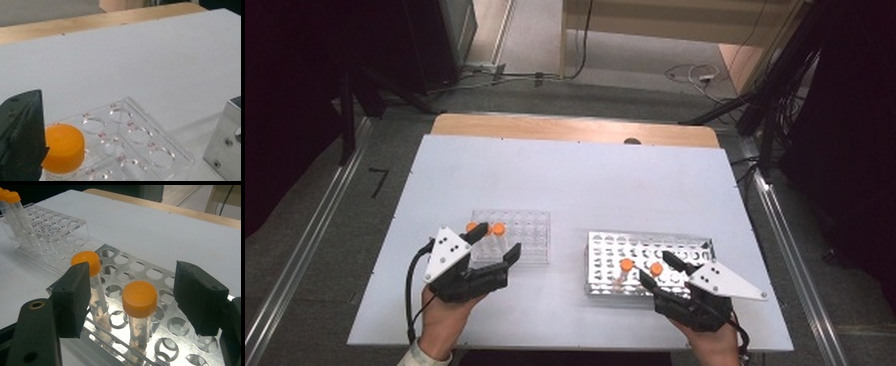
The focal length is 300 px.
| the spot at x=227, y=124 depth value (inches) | 10 |
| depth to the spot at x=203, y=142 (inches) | 12 |
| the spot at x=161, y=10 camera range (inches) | 27 |
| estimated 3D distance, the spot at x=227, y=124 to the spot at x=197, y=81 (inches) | 6 |
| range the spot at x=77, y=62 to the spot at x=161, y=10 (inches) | 13 |
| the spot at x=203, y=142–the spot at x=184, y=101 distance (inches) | 3 |
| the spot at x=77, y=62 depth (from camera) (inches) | 16 |
